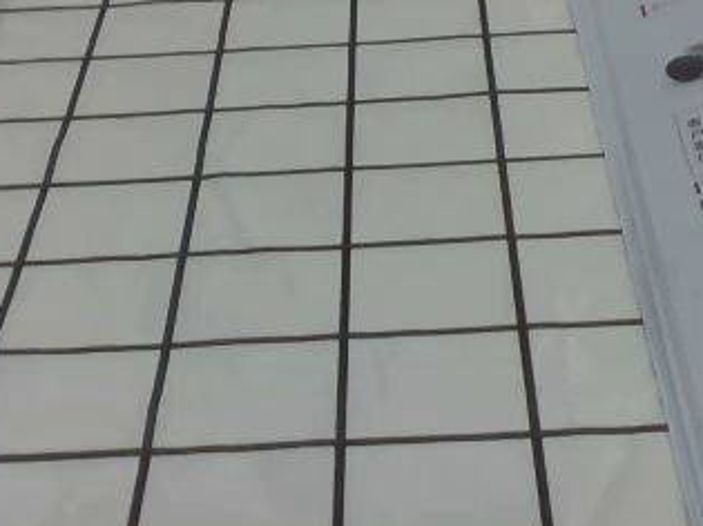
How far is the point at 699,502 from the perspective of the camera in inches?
11.99

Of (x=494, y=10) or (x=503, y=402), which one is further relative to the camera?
(x=494, y=10)

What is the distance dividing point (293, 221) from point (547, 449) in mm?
112

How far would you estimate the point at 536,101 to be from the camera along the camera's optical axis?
1.421ft

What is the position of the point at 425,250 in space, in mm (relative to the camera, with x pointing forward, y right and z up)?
(379, 21, 3)

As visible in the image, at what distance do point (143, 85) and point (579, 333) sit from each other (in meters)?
0.18

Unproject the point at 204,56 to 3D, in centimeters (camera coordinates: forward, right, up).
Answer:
(46.6, -5.0, 7.1)

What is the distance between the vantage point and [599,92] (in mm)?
433

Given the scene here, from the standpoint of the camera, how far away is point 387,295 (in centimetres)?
36.5

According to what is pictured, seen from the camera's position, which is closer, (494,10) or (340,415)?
(340,415)

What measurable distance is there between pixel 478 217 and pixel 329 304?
55mm

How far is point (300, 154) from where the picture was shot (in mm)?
418

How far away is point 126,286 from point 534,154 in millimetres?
130

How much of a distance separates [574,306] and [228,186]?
114 mm

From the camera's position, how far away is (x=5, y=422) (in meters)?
0.34

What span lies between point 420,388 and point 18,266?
125mm

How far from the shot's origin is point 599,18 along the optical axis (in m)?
0.47

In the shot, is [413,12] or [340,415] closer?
[340,415]

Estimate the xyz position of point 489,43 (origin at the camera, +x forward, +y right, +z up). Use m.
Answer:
(0.461, 0.047, 0.075)

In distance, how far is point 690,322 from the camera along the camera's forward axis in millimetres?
349

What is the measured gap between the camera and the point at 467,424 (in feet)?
1.07
